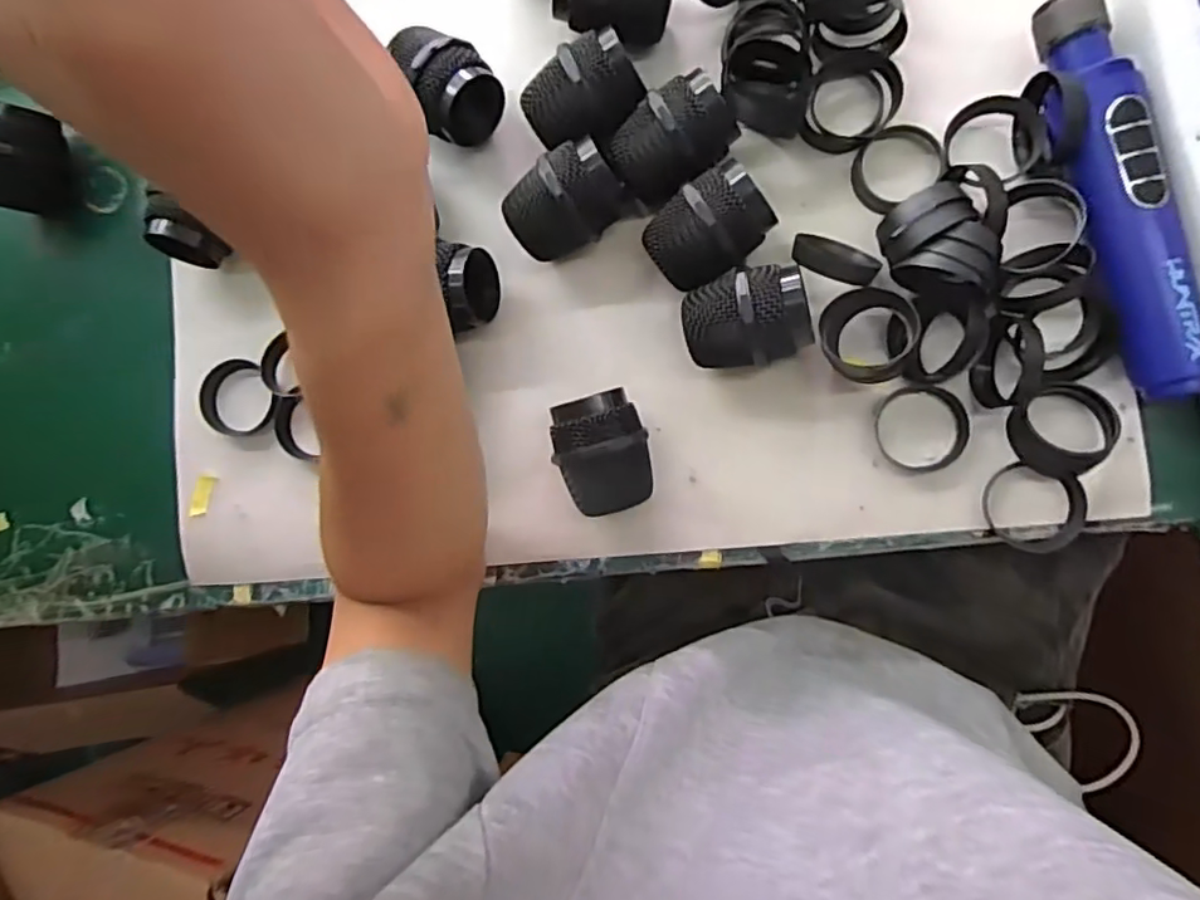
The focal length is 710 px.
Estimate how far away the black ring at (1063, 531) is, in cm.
34.0
